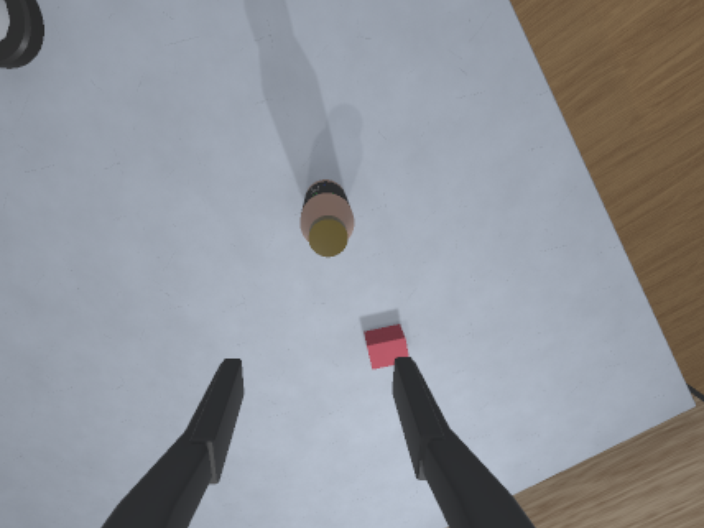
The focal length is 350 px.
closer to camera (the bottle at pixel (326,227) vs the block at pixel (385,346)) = bottle
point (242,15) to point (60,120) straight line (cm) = 22.2
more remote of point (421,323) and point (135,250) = point (421,323)
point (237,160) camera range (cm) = 37.9
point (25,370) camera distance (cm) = 45.2
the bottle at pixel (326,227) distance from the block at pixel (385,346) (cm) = 23.0
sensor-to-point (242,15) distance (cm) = 33.1
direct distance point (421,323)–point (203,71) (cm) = 38.9
